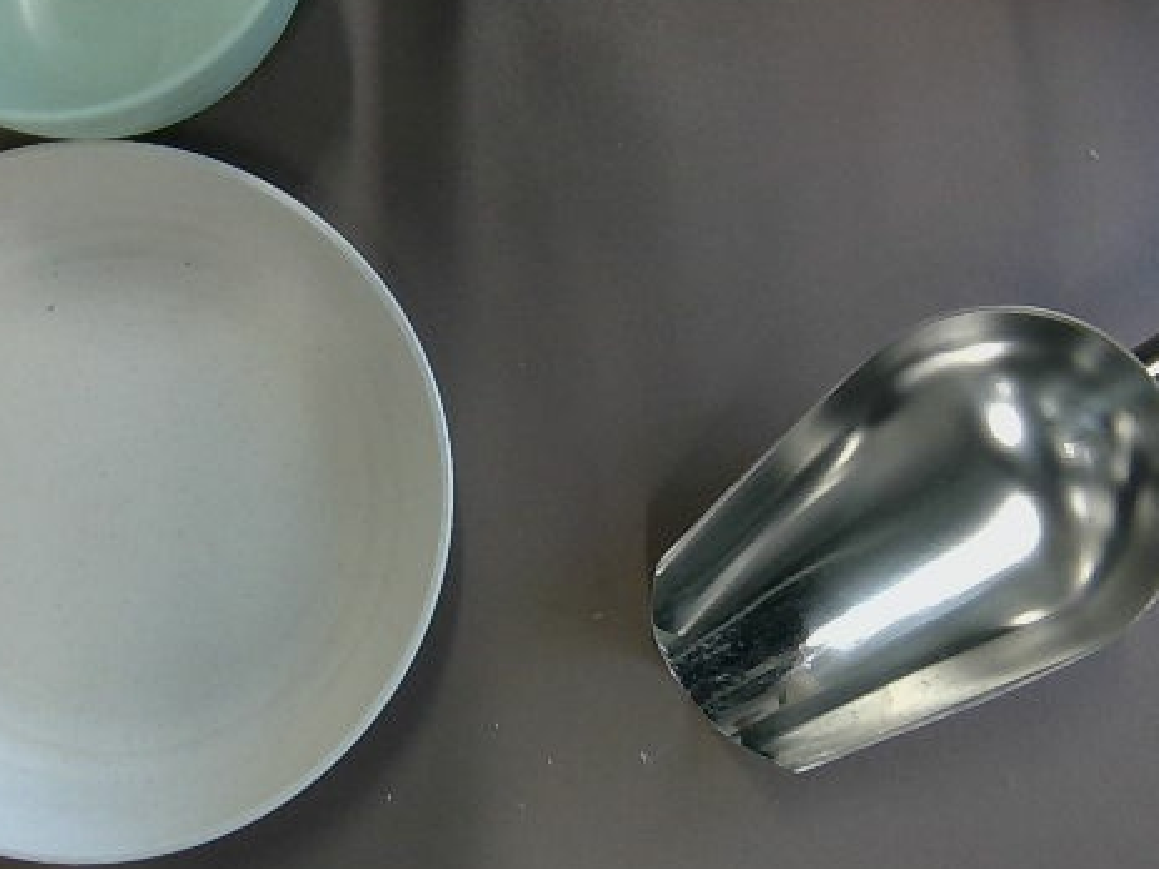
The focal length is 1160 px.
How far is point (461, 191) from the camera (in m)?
0.352
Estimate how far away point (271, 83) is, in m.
0.354
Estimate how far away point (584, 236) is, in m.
0.351
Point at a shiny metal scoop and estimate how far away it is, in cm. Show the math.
Location: (927, 542)
Edges: (973, 311), (1110, 639)
Size in the image = sqrt((1110 - 973)**2 + (639 - 311)**2) = 355 px
True size ~ 9.7 cm
Distance = focal length * true size / size in the image = 1160 * 9.7 / 355 = 31.7 cm
